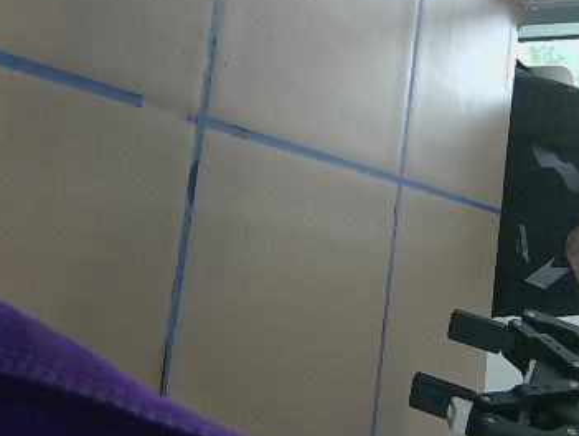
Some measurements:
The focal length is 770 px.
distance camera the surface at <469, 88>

1.012 m

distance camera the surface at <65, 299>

0.537 m

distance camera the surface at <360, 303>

0.850 m

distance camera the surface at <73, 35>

0.533 m

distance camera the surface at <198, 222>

0.645 m

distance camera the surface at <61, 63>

0.528 m

